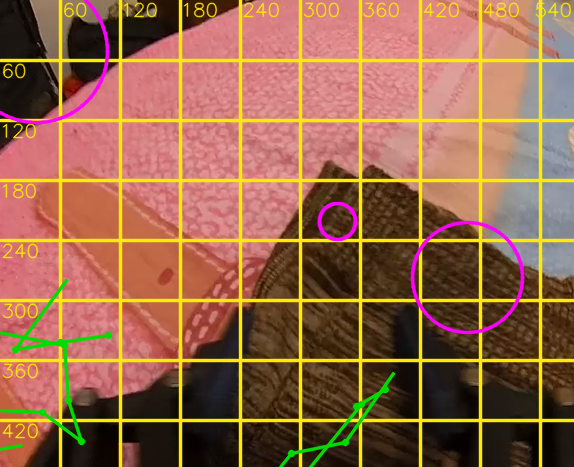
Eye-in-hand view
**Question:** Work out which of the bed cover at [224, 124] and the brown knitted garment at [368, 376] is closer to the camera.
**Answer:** brown knitted garment

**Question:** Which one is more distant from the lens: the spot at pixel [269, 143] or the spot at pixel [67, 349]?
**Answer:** spot at pixel [269, 143]

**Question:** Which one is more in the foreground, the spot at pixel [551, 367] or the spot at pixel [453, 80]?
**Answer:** spot at pixel [551, 367]

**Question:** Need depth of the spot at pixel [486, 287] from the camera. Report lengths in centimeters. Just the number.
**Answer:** 9.9

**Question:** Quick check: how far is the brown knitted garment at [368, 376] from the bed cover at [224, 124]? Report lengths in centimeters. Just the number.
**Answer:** 13.5

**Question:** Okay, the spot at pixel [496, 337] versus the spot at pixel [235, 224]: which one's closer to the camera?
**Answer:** spot at pixel [496, 337]

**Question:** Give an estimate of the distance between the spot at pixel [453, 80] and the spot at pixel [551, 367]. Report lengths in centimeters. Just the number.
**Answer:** 18.7

